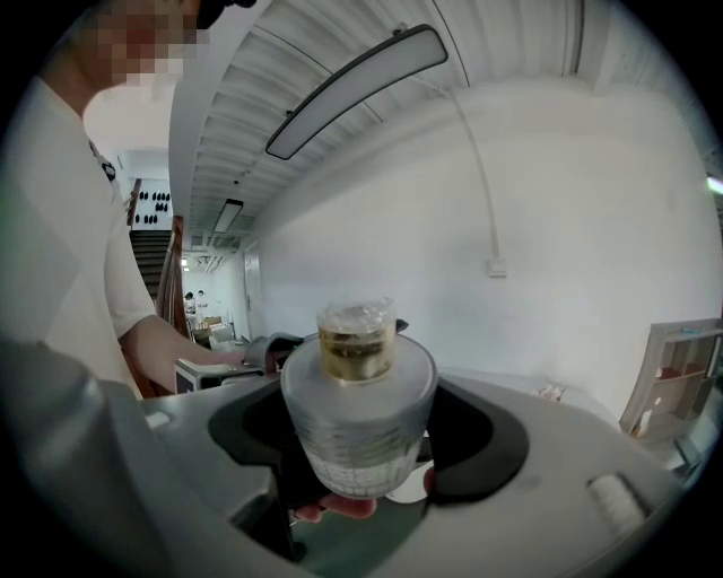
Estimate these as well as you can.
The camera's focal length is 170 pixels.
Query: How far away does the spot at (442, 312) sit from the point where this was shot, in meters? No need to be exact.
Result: Maybe 0.91 m.
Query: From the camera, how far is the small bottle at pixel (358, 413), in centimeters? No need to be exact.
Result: Its depth is about 6 cm.
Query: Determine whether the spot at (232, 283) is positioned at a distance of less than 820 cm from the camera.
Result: Yes
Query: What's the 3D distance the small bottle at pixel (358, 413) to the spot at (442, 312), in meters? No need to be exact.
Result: Somewhere around 0.97 m.
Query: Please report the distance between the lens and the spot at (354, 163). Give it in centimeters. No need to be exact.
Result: Looks like 121 cm.
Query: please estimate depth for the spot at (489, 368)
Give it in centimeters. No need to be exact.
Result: The depth is 75 cm.
